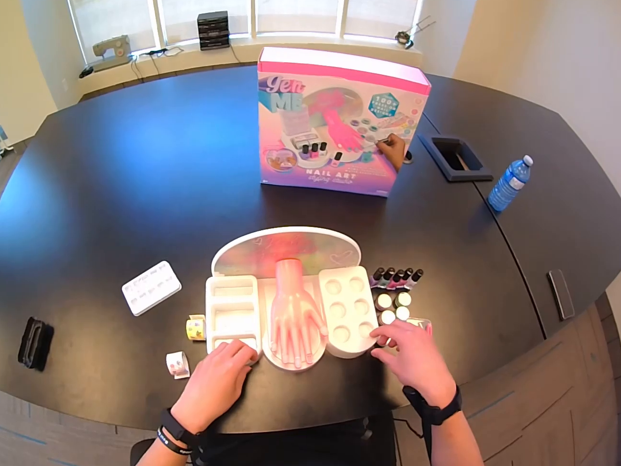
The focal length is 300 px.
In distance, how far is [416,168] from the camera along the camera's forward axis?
0.79 m

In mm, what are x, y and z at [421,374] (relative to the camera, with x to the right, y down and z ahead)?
(157, 191, 349)

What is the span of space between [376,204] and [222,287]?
16.47 inches

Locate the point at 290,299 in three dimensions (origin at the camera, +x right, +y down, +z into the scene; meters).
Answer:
(-0.032, 0.109, 0.472)

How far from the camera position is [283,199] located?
0.70 metres

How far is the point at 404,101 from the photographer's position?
0.48m

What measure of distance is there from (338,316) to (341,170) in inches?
12.55

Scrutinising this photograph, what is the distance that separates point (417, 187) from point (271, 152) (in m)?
0.40

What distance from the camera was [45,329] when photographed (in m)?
0.40

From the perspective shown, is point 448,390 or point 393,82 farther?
point 393,82

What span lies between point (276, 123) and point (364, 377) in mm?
502

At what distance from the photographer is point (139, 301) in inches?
18.87

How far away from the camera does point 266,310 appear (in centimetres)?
49.1

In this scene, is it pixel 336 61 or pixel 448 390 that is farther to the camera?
pixel 336 61

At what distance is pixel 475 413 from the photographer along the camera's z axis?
1.09 meters

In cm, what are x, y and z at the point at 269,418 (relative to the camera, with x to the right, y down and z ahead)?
(-5.9, 30.4, 40.9)

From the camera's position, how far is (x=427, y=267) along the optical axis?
23.84 inches

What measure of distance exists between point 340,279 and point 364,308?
0.222 feet

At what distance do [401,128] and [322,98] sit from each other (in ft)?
0.55

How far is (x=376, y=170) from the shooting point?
628mm
